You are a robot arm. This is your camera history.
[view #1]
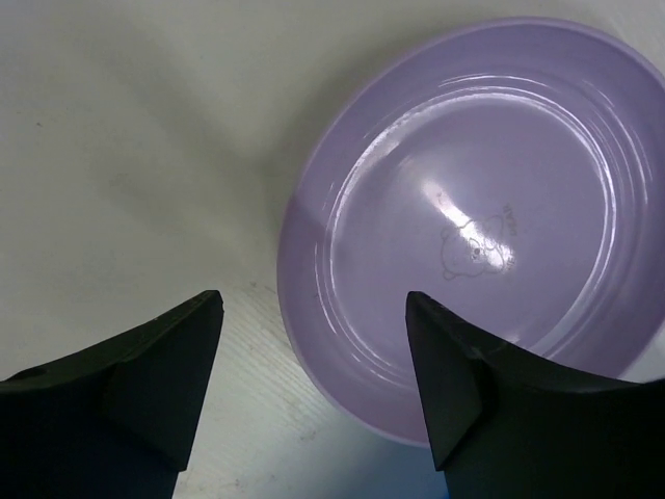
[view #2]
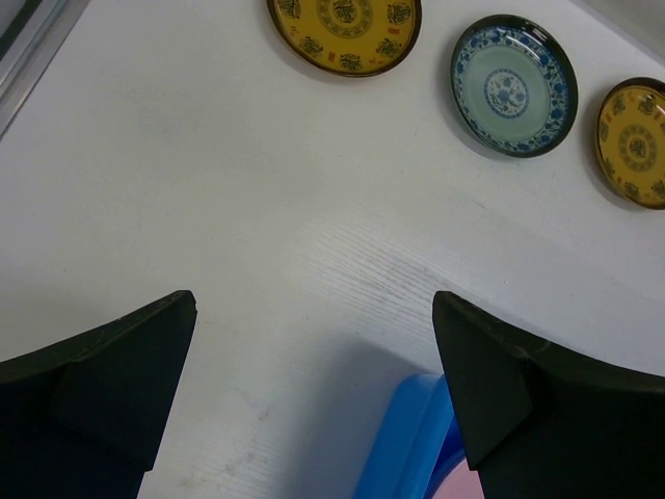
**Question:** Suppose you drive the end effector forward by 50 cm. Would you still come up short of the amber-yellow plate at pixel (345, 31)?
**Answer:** no

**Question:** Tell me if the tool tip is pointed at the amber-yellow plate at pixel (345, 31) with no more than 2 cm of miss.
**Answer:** no

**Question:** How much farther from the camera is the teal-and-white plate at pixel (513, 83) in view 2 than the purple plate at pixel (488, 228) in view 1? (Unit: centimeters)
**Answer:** 22 cm

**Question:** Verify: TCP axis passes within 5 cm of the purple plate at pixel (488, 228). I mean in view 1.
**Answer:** no

